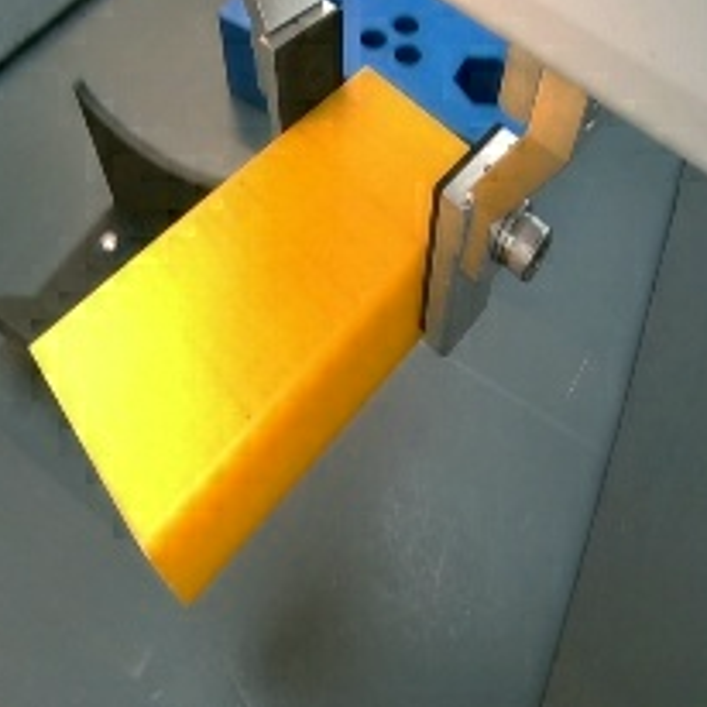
What's the range from the camera to point (543,149)? Tell me briefly.
Answer: About 103 millimeters.
How much is the distance from the board at (420,46) to the fixture at (138,187)? Tell me briefly.
Answer: My estimate is 197 millimeters.
How far does the camera sit from the fixture at (138,187)? Tell me briefly.
Answer: About 325 millimeters from the camera.
Depth reading at the board at (420,46)? Tell me briefly.
Answer: That's 360 millimeters.
What's the camera's distance to point (564,286)? Tell me briefly.
Answer: It's roughly 340 millimeters from the lens.
In this image, is point (183,612) over 100 millimeters away from the camera?
Answer: yes
Distance from point (245,204) to point (320,66)? Tell me briefly.
Answer: I get 39 millimeters.
Any idea how far point (564,286) is from point (543,149)? Tell me briefly.
Answer: My estimate is 256 millimeters.
